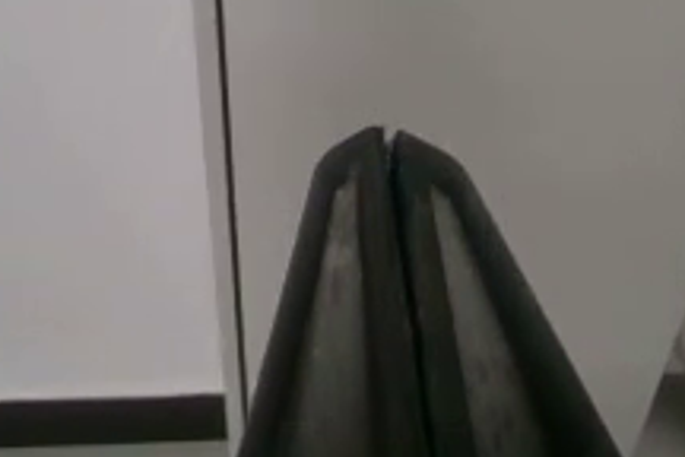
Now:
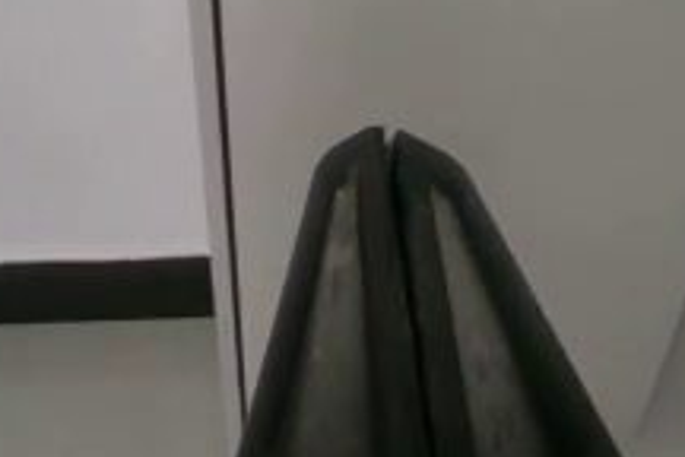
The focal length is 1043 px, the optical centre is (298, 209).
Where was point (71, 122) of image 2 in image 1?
[106, 293]
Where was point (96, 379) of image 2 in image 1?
out of view
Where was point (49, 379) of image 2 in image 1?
out of view
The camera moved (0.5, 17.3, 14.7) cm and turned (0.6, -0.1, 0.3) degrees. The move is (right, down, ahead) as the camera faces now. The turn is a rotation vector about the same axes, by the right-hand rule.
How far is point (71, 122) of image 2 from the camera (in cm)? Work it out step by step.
Same point in image 1: (106, 293)
Lens distortion: small
Without the rotation = (106, 293) rotated by (-0.6, 0.1, -0.3) degrees = (108, 305)
Shift in y = 305 - 122 = 183 px
Pixels from centre = 305 - 209 = 96 px
Depth = (focal length * move down - pixels from centre * move ahead) / shift = (1043 * 17.3 - 96 * 14.7) / 183 = (18043.9 - 1411.2) / 183 = 16632.7 / 183 = 90.9 cm
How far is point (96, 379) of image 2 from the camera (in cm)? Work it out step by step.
Same point in image 1: out of view, so can't triangulate
Depth by eye: about 100.0 cm
